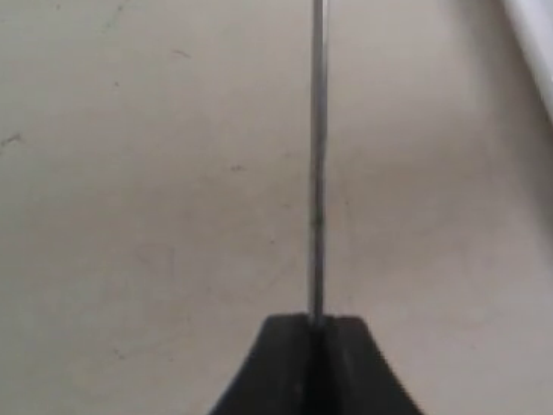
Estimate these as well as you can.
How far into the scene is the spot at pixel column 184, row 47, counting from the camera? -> I'd estimate 26.4 cm.
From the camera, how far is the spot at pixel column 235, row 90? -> Around 26.5 cm.
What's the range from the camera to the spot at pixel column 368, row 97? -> 27.1 cm or so.
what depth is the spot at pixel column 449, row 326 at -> 26.4 cm, roughly.
